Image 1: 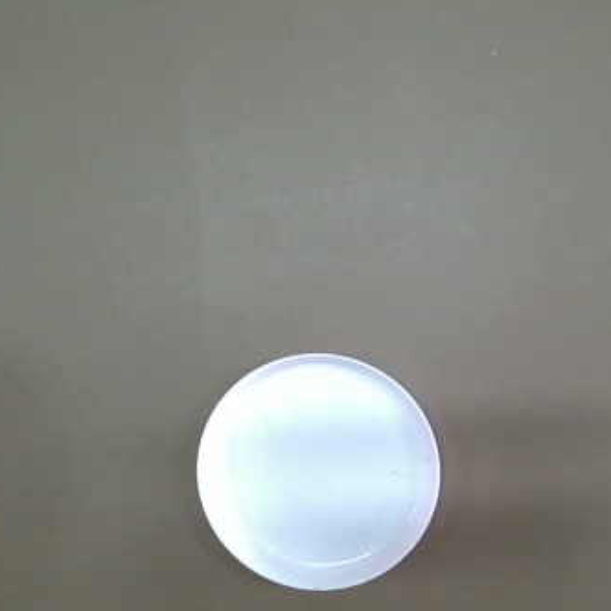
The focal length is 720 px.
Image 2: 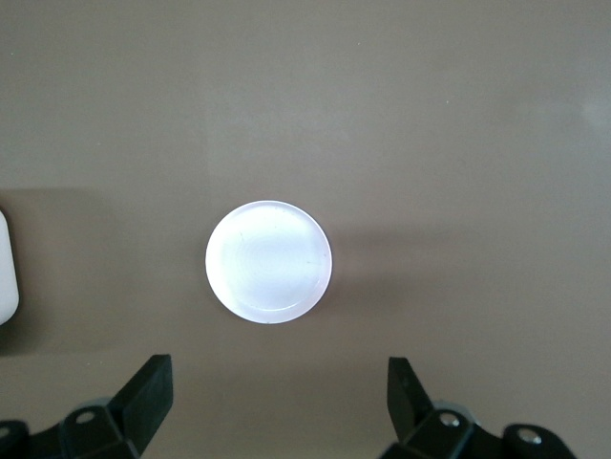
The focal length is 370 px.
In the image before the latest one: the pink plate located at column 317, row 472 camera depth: 56cm
